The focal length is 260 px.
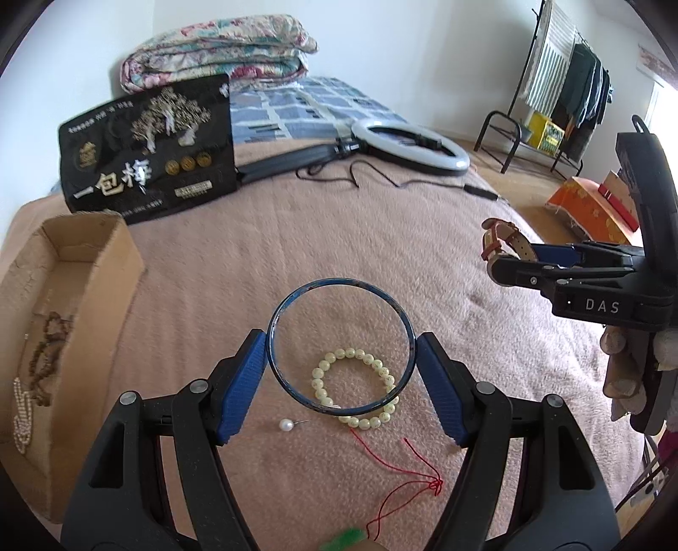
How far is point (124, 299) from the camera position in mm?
164

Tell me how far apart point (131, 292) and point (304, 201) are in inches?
8.43

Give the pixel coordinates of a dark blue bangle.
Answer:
[339, 281]

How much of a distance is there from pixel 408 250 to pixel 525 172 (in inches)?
82.22

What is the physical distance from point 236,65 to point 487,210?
92.8cm

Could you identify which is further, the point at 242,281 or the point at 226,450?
the point at 242,281

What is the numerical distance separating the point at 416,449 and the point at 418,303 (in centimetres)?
12.5

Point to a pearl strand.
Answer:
(21, 420)

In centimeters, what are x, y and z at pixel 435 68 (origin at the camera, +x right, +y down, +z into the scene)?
(63.1, -129.4, 125.7)

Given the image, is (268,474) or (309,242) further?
(309,242)

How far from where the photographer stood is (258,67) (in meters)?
0.709

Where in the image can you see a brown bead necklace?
(47, 348)

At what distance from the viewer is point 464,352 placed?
195mm

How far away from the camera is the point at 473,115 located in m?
1.580

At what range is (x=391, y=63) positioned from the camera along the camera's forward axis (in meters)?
1.198

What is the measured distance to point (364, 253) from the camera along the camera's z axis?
0.258 metres

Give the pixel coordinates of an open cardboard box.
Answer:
(102, 271)

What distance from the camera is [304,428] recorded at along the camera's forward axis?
144 mm

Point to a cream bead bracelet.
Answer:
(352, 354)

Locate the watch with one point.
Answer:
[504, 242]

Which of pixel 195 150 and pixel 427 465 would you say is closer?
pixel 427 465

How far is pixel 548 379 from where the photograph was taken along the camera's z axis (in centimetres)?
18.1

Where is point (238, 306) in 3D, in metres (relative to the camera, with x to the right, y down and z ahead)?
(-0.081, 0.031, 0.198)
